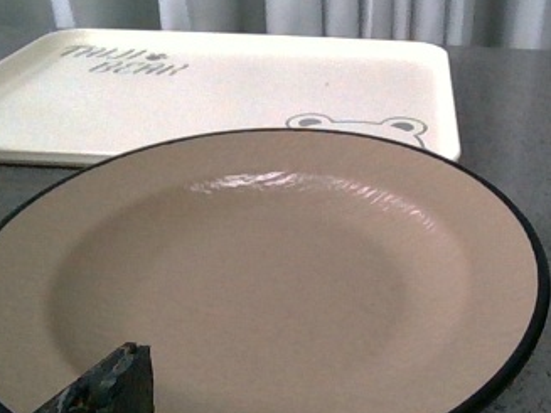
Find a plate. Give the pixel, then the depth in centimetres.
<255, 289>, 30.2 centimeters
